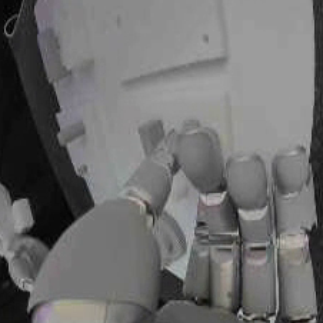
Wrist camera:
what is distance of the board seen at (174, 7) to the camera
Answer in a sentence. The camera sees the board seen at (174, 7) at a depth of 11.2 centimeters.
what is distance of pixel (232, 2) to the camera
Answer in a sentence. The camera sees pixel (232, 2) at a depth of 9.5 centimeters.
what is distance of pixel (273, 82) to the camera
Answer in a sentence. The camera sees pixel (273, 82) at a depth of 9.6 centimeters.
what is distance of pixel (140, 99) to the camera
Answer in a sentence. The camera sees pixel (140, 99) at a depth of 17.3 centimeters.
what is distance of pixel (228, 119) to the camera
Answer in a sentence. The camera sees pixel (228, 119) at a depth of 11.9 centimeters.
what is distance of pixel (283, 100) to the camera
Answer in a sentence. The camera sees pixel (283, 100) at a depth of 9.5 centimeters.
